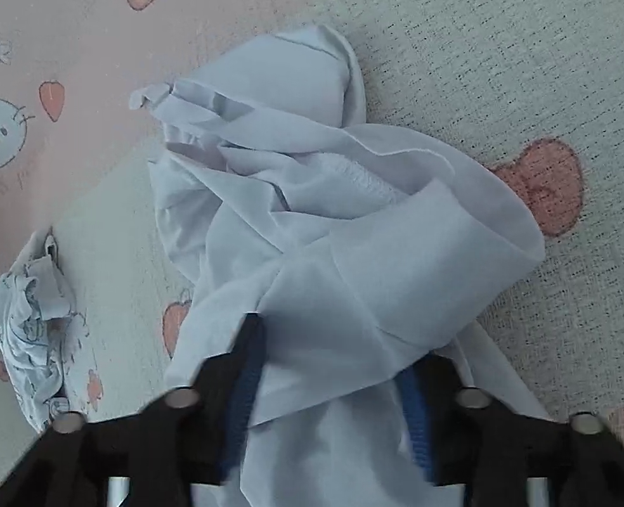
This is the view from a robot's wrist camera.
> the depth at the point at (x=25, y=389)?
40.2 cm
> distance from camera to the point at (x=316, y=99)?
14.9 cm
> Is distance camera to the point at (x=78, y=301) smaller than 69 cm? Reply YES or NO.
YES
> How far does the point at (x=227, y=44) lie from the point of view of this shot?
21.9 cm
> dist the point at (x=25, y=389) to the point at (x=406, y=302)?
54.3 cm
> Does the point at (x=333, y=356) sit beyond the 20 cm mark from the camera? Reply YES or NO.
NO
